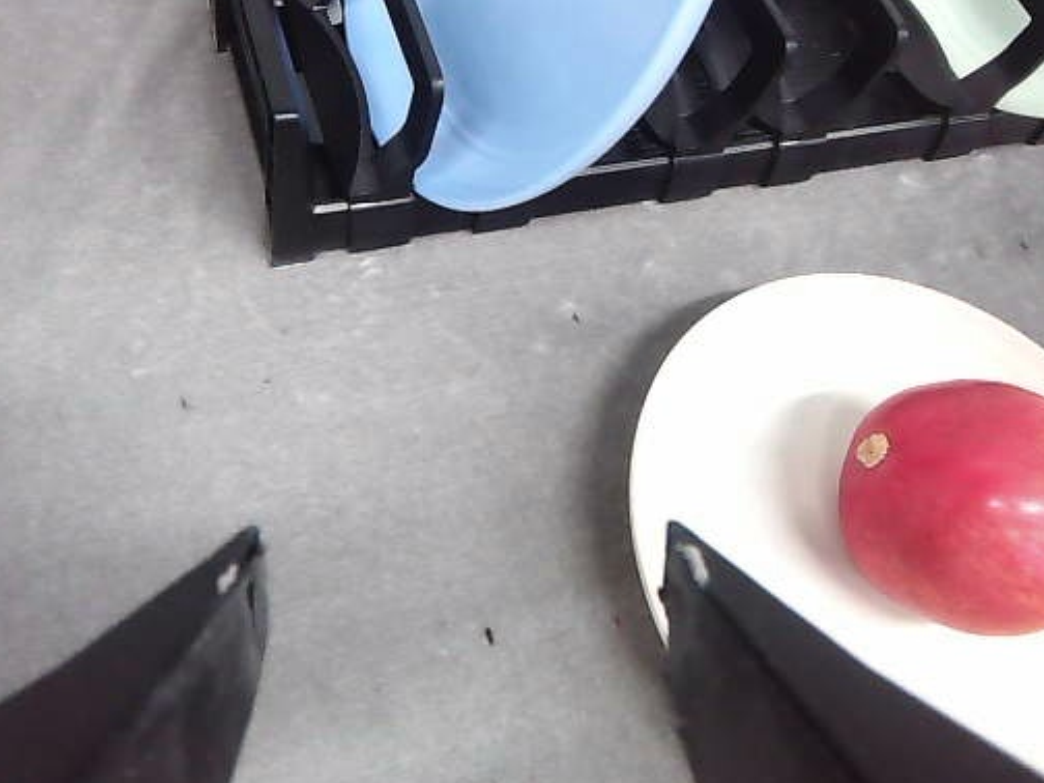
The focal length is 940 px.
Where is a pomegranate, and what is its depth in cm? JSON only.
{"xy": [978, 504], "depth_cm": 26.3}
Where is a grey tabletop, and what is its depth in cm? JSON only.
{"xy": [27, 353], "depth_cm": 31.4}
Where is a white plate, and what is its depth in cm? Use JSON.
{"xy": [771, 394], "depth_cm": 35.2}
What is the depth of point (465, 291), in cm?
35.9
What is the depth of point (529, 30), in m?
0.335
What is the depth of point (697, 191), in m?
0.400
